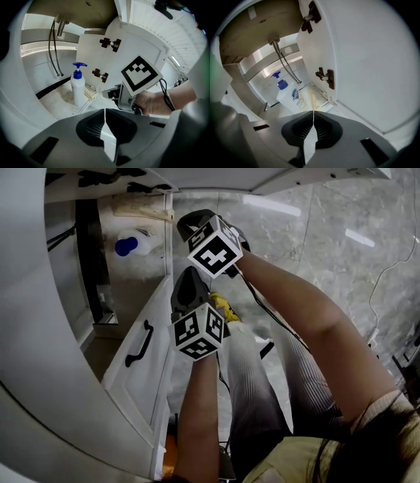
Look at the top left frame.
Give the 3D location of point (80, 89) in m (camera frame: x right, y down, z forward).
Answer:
(-0.085, 0.018, 0.164)

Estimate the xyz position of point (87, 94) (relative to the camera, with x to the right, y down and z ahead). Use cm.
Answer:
(-10.9, 6.7, 30.0)

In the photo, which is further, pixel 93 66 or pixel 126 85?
pixel 93 66

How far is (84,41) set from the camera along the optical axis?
23.7cm

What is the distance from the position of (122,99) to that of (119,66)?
179 millimetres

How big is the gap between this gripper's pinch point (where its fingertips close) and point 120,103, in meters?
0.030

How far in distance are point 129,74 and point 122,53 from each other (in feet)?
0.539

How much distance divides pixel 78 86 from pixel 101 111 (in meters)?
0.111

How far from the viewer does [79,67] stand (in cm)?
33.4

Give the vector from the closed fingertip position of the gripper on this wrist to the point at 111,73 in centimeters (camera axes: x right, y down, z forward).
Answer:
(2.7, -11.4, 14.9)

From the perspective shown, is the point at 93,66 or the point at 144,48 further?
the point at 93,66

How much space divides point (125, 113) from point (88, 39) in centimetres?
37.3

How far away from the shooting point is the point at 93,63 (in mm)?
281

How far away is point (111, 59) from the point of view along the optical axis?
0.229m

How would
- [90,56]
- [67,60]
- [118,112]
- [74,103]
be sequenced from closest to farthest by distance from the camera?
[118,112] < [74,103] < [90,56] < [67,60]

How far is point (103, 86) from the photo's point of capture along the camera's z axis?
0.310m

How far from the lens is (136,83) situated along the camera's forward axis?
0.081 m

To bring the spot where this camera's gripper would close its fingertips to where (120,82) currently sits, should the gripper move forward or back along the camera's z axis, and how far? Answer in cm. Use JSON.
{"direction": "forward", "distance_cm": 15.8}

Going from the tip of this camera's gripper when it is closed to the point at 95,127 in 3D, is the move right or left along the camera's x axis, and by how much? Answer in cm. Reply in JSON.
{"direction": "left", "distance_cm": 2.5}

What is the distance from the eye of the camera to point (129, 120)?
5.5 centimetres

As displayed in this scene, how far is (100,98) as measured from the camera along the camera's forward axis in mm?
573

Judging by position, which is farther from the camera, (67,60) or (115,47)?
(67,60)

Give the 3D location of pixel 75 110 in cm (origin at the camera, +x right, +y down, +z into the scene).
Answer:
(-13.9, 12.1, 19.9)

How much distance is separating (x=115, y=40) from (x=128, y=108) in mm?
271

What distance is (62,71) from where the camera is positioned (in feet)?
1.423

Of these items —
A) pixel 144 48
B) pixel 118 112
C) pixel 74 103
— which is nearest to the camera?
pixel 118 112
